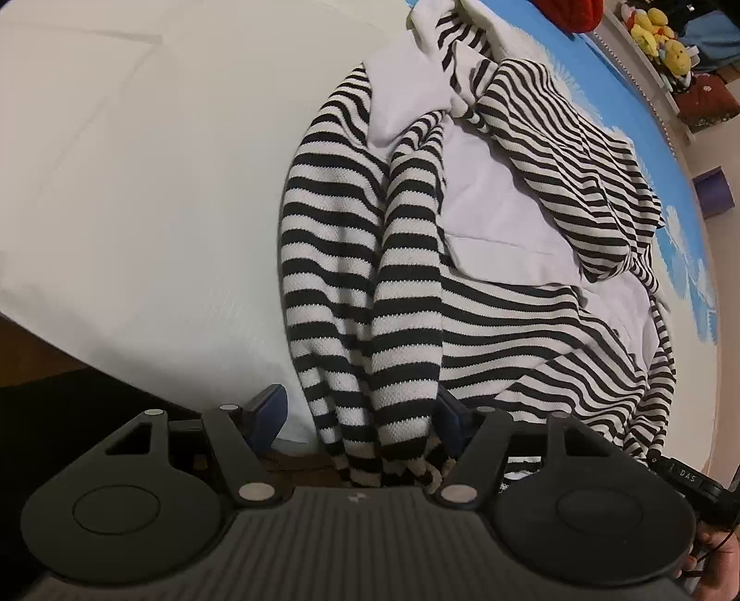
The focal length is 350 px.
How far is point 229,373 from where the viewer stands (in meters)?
0.159

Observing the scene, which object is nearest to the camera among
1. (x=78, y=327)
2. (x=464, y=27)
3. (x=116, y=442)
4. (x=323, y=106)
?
(x=116, y=442)

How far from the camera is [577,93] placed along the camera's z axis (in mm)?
442

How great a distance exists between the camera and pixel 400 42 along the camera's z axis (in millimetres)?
250

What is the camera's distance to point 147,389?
14.1 centimetres

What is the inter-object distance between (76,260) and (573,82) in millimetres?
754

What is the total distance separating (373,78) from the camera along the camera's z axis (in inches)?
8.36

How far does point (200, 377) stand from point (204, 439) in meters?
0.079

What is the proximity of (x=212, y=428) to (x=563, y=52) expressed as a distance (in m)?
0.856

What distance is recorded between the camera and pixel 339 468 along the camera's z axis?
16.5cm

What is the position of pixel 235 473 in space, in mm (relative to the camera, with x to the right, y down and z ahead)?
(-27, 35, 65)

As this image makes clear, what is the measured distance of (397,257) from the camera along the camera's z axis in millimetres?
160

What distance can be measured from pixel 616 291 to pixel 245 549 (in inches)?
16.06

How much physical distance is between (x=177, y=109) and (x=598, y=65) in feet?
3.494

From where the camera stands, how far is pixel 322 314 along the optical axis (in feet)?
0.551

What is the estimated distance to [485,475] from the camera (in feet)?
0.213

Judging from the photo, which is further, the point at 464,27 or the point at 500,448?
the point at 464,27

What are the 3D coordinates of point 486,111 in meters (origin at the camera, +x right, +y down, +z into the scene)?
(0.103, -0.165, 0.239)

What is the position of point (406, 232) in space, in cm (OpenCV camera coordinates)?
(2.2, -3.7, 16.3)

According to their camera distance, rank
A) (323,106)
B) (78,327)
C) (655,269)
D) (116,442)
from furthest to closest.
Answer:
(655,269)
(323,106)
(78,327)
(116,442)

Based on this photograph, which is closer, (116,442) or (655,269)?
(116,442)

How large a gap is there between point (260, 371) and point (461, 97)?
26.1 centimetres

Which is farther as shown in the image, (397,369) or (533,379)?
(533,379)
